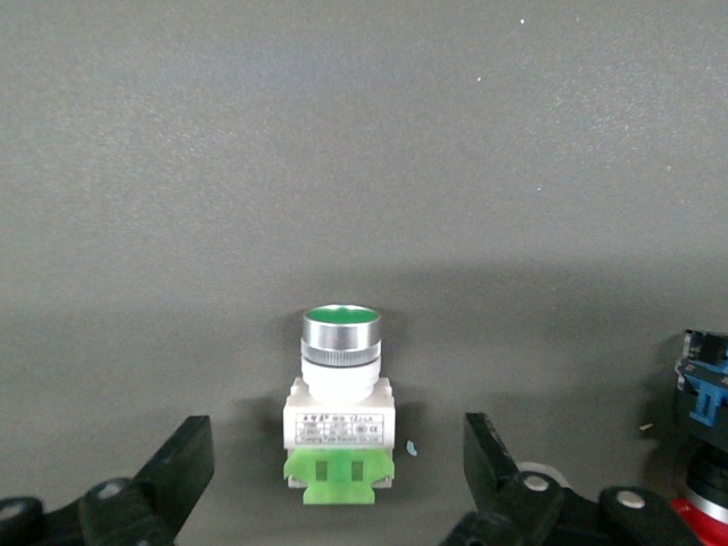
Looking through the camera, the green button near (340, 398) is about 147 millimetres away.
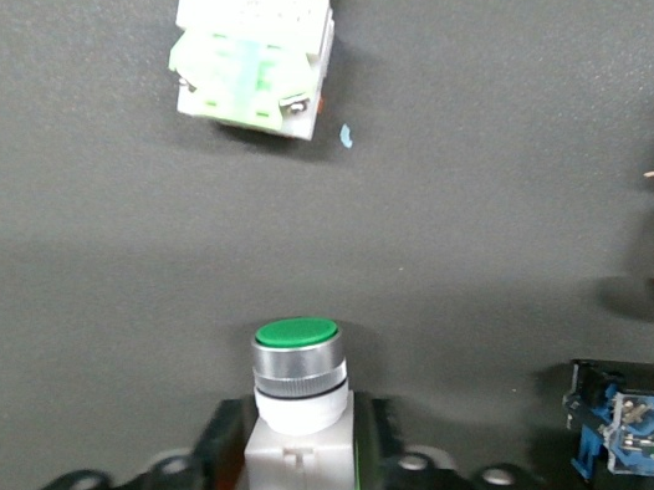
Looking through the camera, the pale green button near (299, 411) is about 133 millimetres away.
